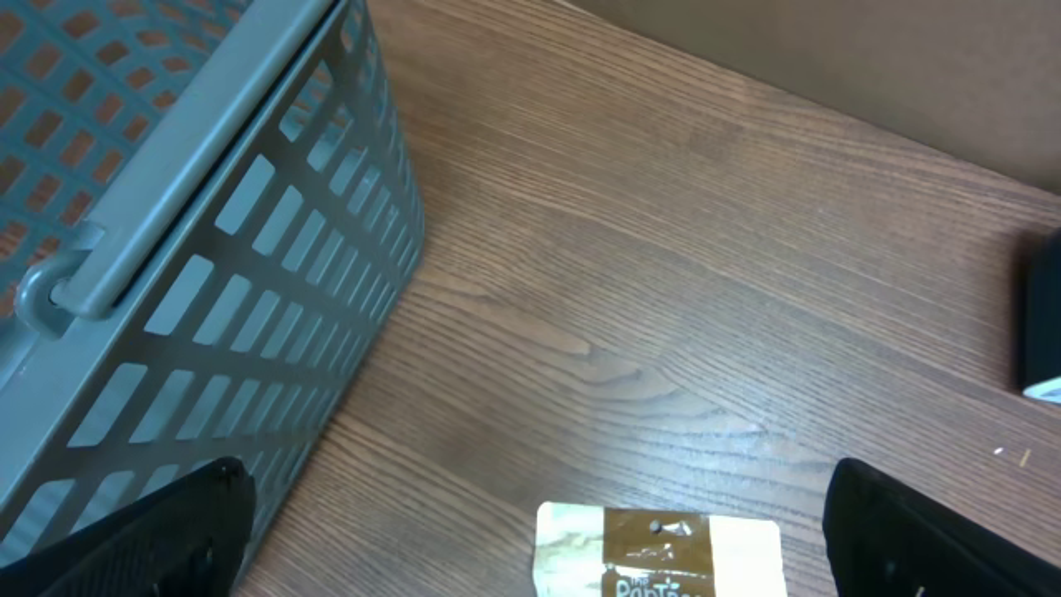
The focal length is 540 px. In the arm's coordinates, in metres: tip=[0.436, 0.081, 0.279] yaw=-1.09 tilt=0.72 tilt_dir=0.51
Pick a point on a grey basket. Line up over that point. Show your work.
Grey basket: pixel (204, 305)
Going straight down, the gripper lands at: (540, 458)
Gap right in the image ≈ -0.103 m
Gap up in the image ≈ 0.048 m
Image right, in the arm's axes = (cos(yaw), sin(yaw)) = (cos(-1.09), sin(-1.09)) = (0.462, -0.887)
Image up, in the arm's axes = (-sin(yaw), cos(yaw)) = (0.887, 0.462)
Move = gap right × image right + gap up × image up = -0.103 × (0.462, -0.887) + 0.048 × (0.887, 0.462) = (-0.005, 0.114) m
New position = tip + move = (0.436, 0.081) + (-0.005, 0.114) = (0.431, 0.195) m
Length of the move = √((-0.005)² + 0.114²) = 0.114 m
Lined up before the move (within 0.02 m)? 0.114 ≥ 0.02, so no
